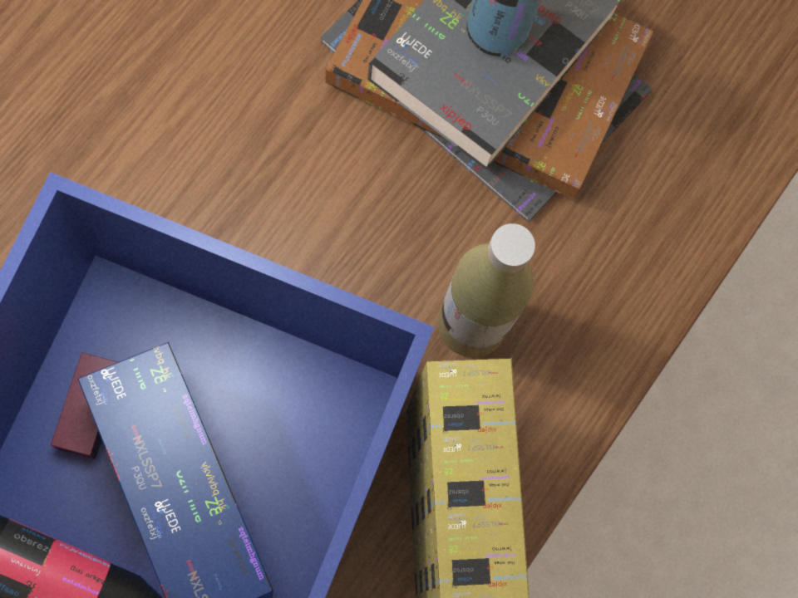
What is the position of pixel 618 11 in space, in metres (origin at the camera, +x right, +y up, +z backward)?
(0.202, 0.266, -1.174)

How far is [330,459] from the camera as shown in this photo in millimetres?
1050

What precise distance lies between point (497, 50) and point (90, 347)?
42.0 centimetres

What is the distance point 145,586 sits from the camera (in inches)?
34.63

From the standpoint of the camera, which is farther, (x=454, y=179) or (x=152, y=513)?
(x=454, y=179)

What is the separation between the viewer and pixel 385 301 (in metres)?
1.090

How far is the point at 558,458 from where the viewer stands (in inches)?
41.96

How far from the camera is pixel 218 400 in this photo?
1056mm

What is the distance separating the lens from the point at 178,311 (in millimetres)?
1073

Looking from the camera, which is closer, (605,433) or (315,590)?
(315,590)

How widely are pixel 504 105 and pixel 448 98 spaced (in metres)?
0.047

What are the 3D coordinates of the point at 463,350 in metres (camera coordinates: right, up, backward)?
(0.054, -0.043, -1.063)

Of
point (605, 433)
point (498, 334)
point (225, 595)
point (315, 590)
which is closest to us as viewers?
point (315, 590)

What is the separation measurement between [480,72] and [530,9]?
3.46 inches

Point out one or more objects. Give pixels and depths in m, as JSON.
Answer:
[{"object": "bottle", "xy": [488, 292], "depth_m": 0.924}]

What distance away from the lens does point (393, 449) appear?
1059 mm

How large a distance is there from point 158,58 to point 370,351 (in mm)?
340

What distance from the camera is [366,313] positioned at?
0.911 metres
